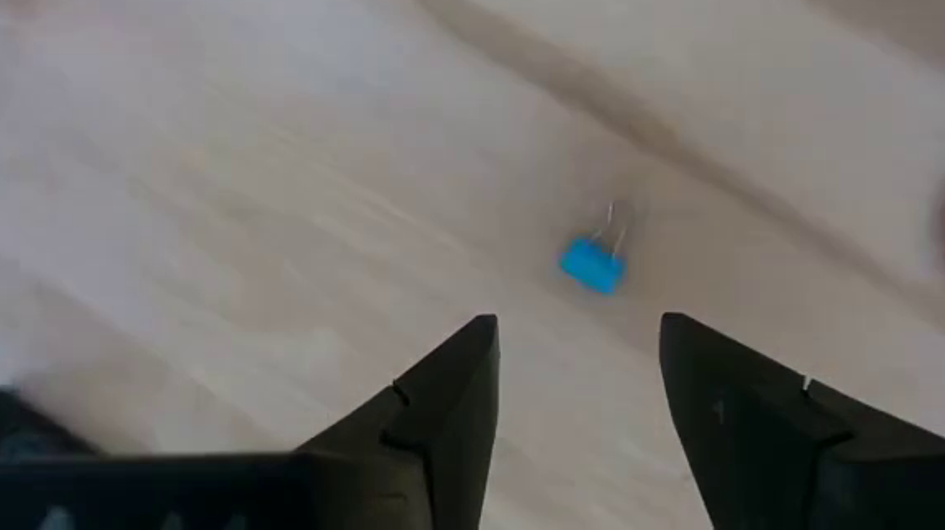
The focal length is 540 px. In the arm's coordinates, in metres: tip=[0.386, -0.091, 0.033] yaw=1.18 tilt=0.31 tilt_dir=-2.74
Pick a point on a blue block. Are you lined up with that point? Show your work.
Blue block: at (592, 263)
Spot straight below the gripper: (592, 295)
Offset right in the image ≈ 0.000 m
Offset up in the image ≈ 0.009 m
Image right, in the arm's axes = (cos(yaw), sin(yaw)) = (cos(1.18), sin(1.18)) = (0.381, 0.925)
Image up, in the arm's axes = (-sin(yaw), cos(yaw)) = (-0.925, 0.381)
Move = offset right * image right + offset up * image up = 0.000 * (0.381, 0.925) + 0.009 * (-0.925, 0.381) = (-0.008, 0.003) m
Goal = tip + move = (0.386, -0.091) + (-0.008, 0.003) = (0.378, -0.088) m
Length of the move = sqrt((-0.008)^2 + 0.003^2) = 0.009 m
Lined up (within 0.02 m)? 0.009 < 0.02, so yes
